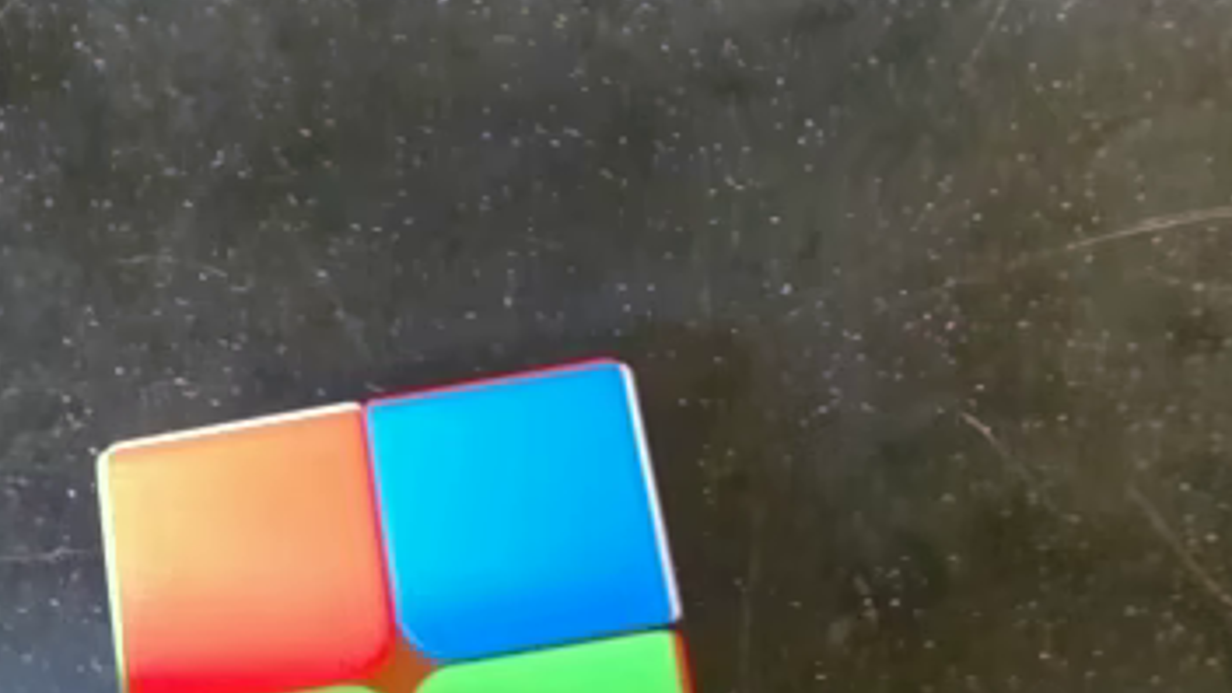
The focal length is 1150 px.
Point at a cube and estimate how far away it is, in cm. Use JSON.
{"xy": [526, 554], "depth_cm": 10.1}
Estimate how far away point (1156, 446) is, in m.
0.15
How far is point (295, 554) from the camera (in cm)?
10.3
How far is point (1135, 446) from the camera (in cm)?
14.8
